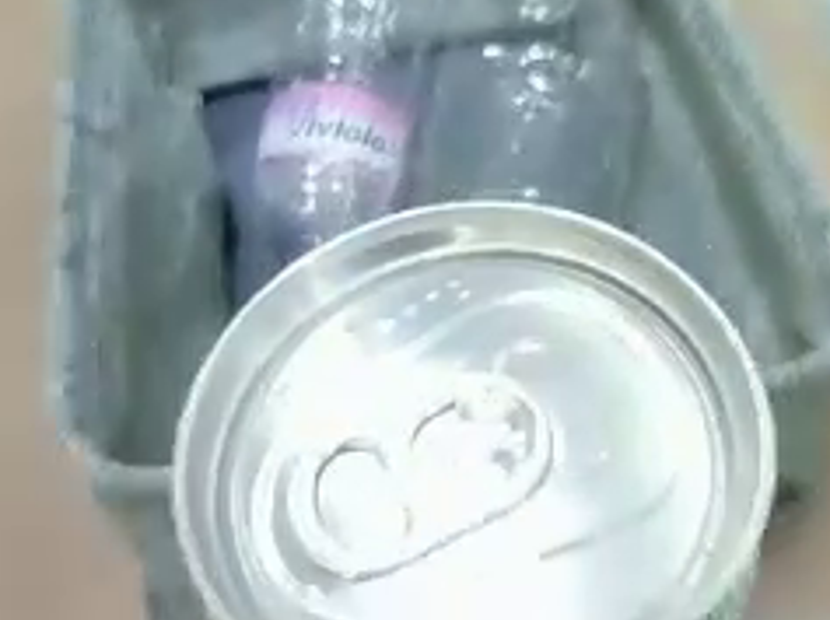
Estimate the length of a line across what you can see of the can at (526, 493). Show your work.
Physical size ≈ 5.2 cm
Opposite edges: (176, 493), (768, 493)
Size in pixels = 768 - 176 = 592 px
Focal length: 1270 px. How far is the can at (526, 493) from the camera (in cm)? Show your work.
Depth = focal length * physical size / size in pixels = 1270 * 5.2 / 592 = 11.2 cm
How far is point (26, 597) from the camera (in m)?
0.420
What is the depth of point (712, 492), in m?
0.105
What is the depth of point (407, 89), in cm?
51.7
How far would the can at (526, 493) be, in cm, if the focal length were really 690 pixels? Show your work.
Depth = focal length * physical size / size in pixels = 690 * 5.2 / 592 = 6.1 cm
